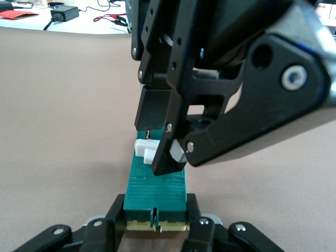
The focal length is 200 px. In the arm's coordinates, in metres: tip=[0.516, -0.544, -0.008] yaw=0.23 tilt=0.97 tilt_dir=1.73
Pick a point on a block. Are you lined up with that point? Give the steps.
Block: pixel (157, 186)
Going straight down, the gripper lands at: (156, 205)
Offset right in the image ≈ -0.001 m
Offset up in the image ≈ -0.002 m
Image right, in the arm's axes = (cos(yaw), sin(yaw)) = (cos(0.23), sin(0.23)) = (0.974, 0.228)
Image up, in the arm's axes = (-sin(yaw), cos(yaw)) = (-0.228, 0.974)
Move = offset right × image right + offset up × image up = -0.001 × (0.974, 0.228) + (-0.002) × (-0.228, 0.974) = (-0.001, -0.002) m
New position = tip + move = (0.516, -0.544) + (-0.001, -0.002) = (0.515, -0.546) m
Distance to move = √((-0.001)² + (-0.002)²) = 0.002 m
Lined up (within 0.02 m)? 0.002 < 0.02, so yes
